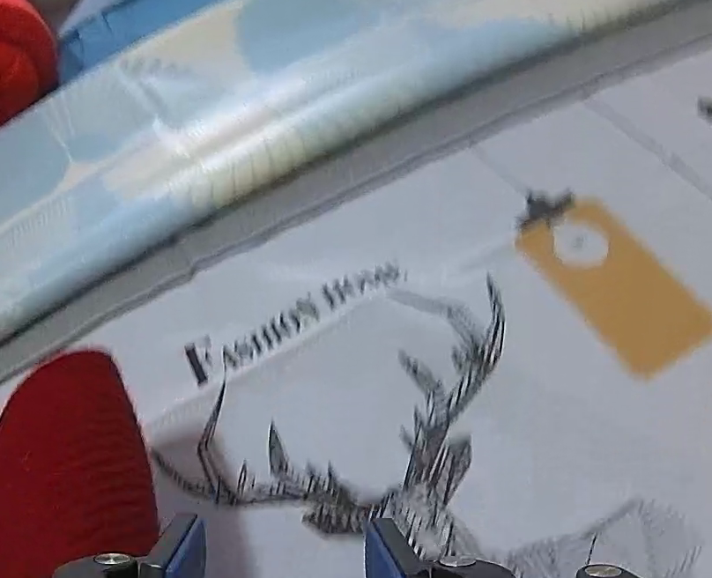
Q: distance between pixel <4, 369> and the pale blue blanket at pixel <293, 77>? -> roughly 0.301 m
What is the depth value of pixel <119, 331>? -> roughly 0.373 m
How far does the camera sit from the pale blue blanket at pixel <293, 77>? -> roughly 0.497 m
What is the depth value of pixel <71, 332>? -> roughly 0.383 m
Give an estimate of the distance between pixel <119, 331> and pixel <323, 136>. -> roughly 0.184 m
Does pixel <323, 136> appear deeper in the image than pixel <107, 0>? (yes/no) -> no
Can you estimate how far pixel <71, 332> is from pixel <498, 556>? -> roughly 0.282 m
